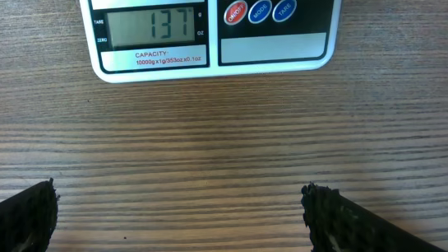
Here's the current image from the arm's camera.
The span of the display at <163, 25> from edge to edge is 1.9 cm.
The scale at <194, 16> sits 15.6 cm from the camera.
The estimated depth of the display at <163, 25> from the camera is 15.7 cm.
